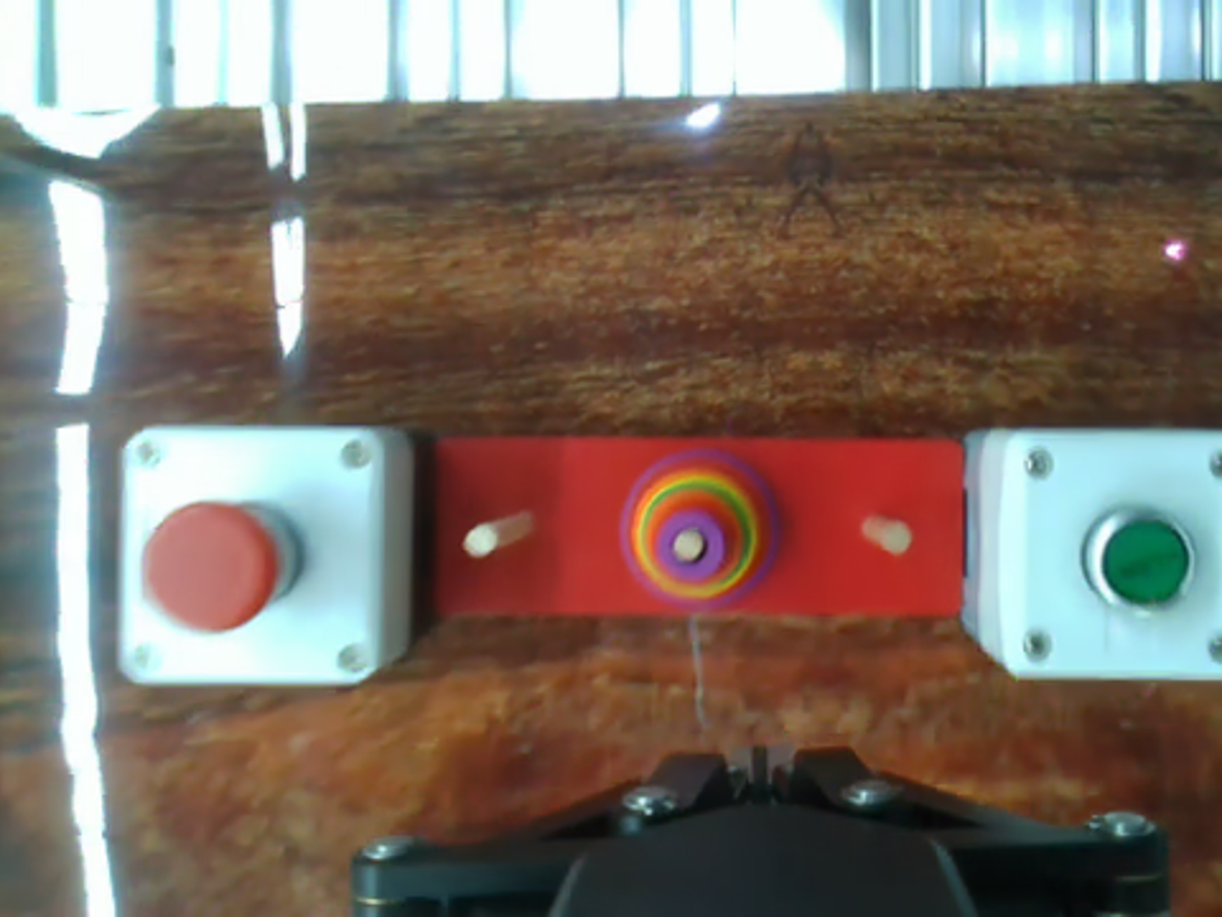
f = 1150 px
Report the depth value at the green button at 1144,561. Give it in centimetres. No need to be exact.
32 centimetres
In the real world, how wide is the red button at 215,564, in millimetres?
33 millimetres
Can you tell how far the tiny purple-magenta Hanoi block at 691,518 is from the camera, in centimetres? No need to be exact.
33 centimetres
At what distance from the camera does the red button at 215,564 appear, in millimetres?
298 millimetres
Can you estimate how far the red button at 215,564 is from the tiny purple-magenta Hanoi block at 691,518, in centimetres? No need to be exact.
12 centimetres
